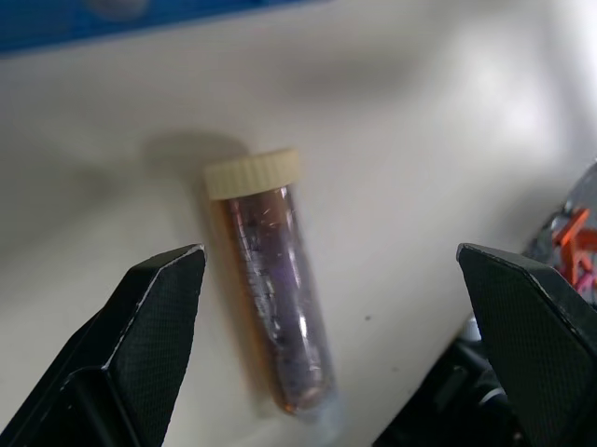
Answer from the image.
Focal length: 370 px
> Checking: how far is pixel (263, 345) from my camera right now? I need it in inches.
Estimated at 5.6in.
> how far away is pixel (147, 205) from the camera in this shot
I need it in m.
Somewhere near 0.134m.
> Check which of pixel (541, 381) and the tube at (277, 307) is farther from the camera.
Looks like the tube at (277, 307).
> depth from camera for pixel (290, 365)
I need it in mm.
It's 143mm away.
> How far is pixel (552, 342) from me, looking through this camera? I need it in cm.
6.5cm, roughly.
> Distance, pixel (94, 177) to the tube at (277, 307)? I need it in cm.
About 7.8cm.
